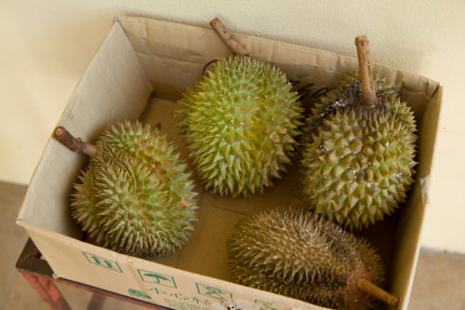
I'd like to know the width of the durian stem near x=365, y=72. In mm, please. Roughly is fine.
18 mm.

narrower than 300 mm, the husk of durian near x=358, y=150? True or false?
True.

wondering how long the durian stem near x=365, y=72 is
In mm, please. Roughly is fine.
106 mm.

Based on this photo, what's the distance between the spiky rind near x=301, y=258 and the husk of durian near x=358, y=150 in mm? Roughly is fine.
180 mm.

What does the spiky rind near x=301, y=258 measure lengthwise in mm? Roughly is fine.
238 mm.

How far away does the durian stem near x=365, y=72 sit from the point where this was shot in mm? Roughly is fine.
922 mm.

length the husk of durian near x=358, y=150 please
In mm, please. Roughly is fine.
288 mm.

